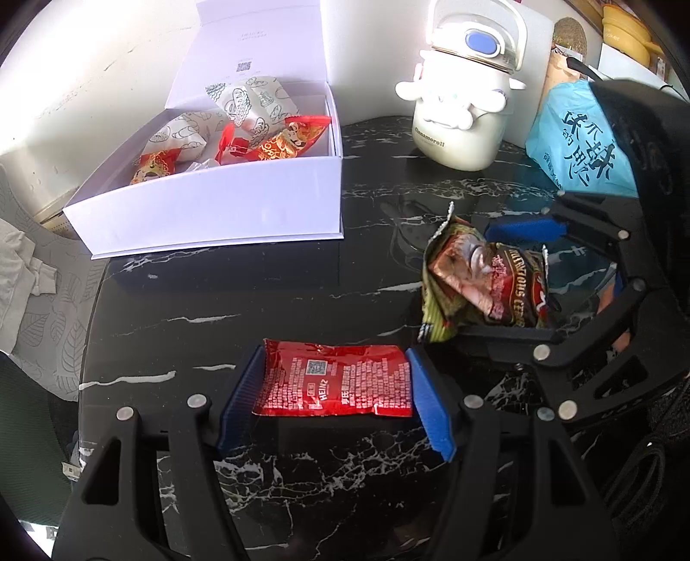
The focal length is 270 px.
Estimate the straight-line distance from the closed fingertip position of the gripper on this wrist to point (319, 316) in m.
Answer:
0.018

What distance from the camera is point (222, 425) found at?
0.212 feet

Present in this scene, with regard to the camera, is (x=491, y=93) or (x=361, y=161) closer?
(x=491, y=93)

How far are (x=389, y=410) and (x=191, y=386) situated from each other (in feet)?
0.319

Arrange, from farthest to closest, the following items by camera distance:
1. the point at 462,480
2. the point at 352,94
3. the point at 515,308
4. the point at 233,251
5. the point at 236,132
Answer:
the point at 352,94
the point at 236,132
the point at 233,251
the point at 515,308
the point at 462,480

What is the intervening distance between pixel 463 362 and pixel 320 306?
83 millimetres

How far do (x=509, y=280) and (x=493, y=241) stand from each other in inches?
2.62

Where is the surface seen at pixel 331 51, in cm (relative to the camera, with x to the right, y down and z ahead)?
(-0.6, -24.9, 21.4)

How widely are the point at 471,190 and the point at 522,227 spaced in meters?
0.090

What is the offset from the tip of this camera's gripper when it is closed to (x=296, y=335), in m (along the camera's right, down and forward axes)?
(-0.020, -0.005, 0.001)

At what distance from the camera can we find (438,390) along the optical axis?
0.081 meters

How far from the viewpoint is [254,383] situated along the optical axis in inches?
3.78

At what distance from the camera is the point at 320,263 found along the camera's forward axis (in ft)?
0.526

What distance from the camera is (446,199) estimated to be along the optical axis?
205mm

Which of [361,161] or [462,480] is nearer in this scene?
[462,480]

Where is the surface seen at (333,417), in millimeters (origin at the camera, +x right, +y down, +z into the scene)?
(-2, 63, 107)

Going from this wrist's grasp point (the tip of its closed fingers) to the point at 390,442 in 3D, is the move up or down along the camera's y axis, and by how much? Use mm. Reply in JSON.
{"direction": "down", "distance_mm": 39}

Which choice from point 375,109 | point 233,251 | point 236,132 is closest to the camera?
point 233,251

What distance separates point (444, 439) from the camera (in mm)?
65

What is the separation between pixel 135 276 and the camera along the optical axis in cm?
15.3

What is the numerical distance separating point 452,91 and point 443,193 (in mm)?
91

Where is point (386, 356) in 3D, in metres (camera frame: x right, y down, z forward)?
(0.023, 0.037, 0.117)

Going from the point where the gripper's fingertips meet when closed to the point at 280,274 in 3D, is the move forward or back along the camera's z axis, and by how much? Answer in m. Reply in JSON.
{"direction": "forward", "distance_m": 0.024}

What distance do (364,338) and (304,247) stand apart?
0.070 metres

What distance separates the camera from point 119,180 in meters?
0.185

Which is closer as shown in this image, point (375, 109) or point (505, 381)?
point (505, 381)

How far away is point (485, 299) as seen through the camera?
0.107 meters
